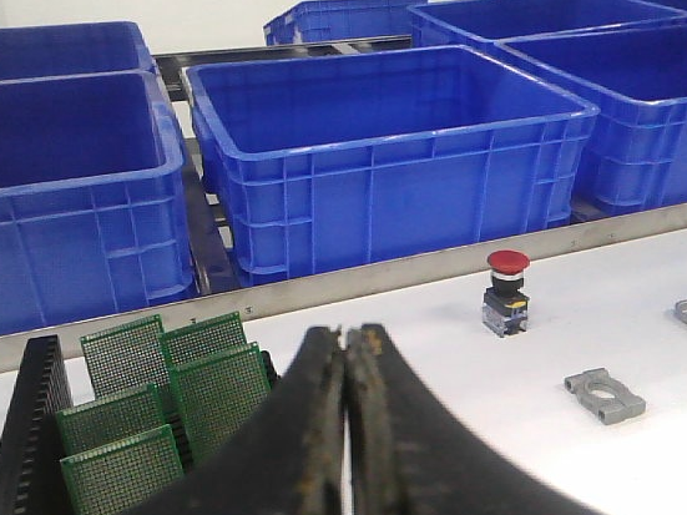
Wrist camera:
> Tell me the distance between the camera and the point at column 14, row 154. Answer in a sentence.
It's roughly 78.8 cm from the lens.
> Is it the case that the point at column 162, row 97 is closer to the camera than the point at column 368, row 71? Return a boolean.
True
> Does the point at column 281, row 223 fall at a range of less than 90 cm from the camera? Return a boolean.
True
